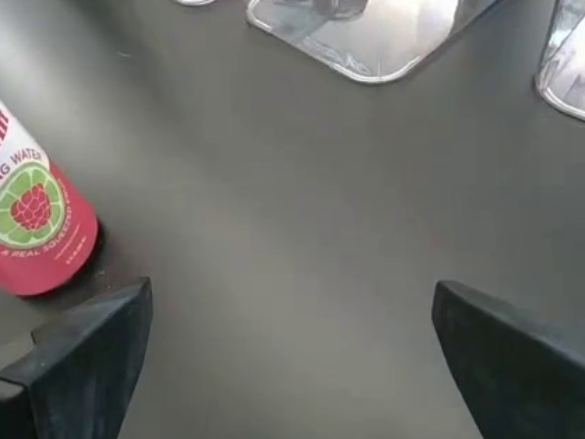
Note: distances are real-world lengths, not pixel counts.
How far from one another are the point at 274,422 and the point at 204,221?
0.112 metres

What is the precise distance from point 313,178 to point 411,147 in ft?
0.189

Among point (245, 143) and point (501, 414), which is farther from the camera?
point (245, 143)

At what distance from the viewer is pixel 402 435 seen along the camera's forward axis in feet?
0.626

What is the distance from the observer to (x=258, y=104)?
0.296 m

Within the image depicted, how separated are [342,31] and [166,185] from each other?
0.165 meters

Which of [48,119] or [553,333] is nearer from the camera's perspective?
[553,333]

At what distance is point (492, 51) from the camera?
29.4cm

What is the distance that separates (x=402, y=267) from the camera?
0.742ft

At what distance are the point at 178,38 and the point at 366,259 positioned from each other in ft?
0.766

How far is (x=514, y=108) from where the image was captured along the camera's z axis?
0.878ft

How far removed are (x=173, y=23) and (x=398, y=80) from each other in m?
0.188

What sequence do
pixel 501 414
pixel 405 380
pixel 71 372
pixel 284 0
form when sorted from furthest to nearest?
1. pixel 284 0
2. pixel 405 380
3. pixel 501 414
4. pixel 71 372

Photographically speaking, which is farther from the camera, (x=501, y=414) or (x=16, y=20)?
(x=16, y=20)

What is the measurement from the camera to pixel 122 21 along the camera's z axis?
1.207 feet

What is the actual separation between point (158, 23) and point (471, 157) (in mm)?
263

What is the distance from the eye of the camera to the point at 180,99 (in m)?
0.308

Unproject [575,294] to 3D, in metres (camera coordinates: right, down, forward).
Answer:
(0.124, 0.033, 0.211)

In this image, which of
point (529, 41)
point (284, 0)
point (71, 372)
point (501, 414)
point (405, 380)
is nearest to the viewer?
point (71, 372)

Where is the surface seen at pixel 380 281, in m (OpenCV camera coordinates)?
(0.042, 0.030, 0.224)

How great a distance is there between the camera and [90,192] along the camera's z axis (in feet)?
0.904

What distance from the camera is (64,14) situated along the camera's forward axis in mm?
386

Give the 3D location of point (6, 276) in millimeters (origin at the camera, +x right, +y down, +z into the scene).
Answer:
(-141, 28, 211)
